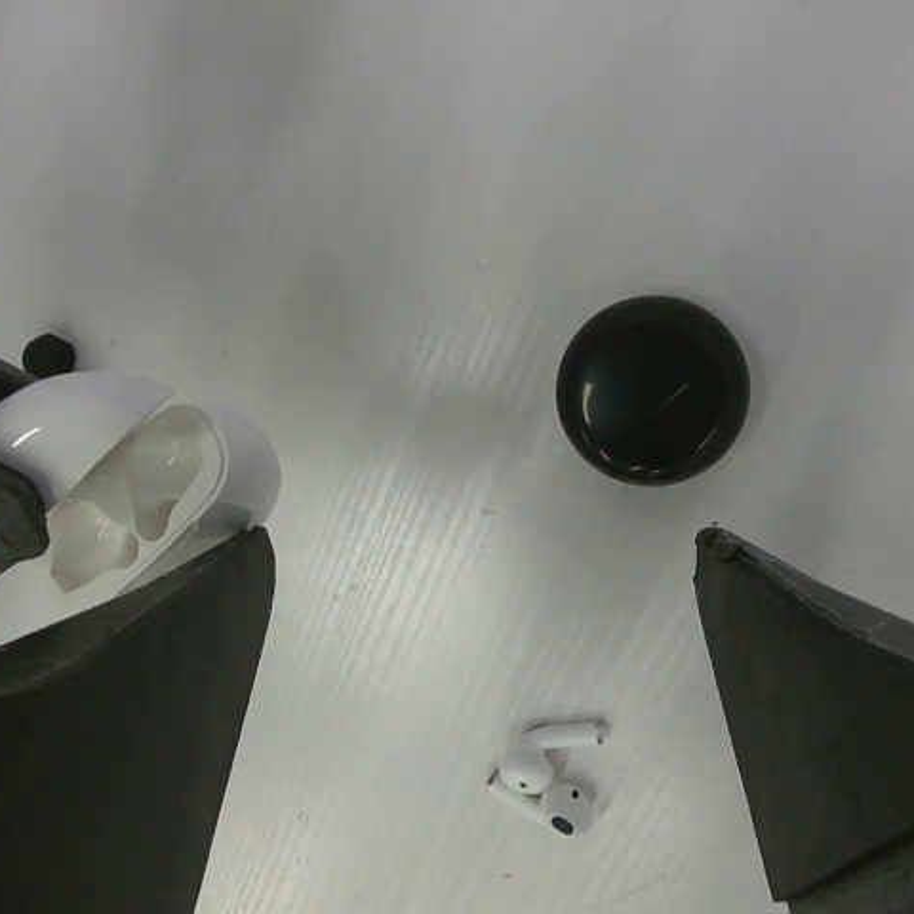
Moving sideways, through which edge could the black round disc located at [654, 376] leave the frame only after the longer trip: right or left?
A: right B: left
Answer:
B
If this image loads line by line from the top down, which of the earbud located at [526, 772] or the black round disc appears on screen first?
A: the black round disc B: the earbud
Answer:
A
